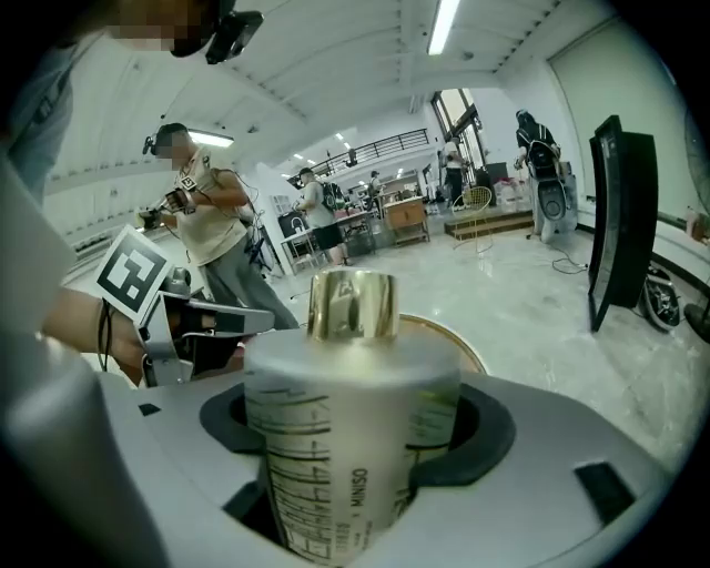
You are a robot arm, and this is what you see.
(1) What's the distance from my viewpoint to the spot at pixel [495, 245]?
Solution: approx. 1.69 m
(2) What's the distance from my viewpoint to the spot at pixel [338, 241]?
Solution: approx. 2.40 m
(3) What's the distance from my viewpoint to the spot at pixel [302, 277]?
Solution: approx. 3.10 m
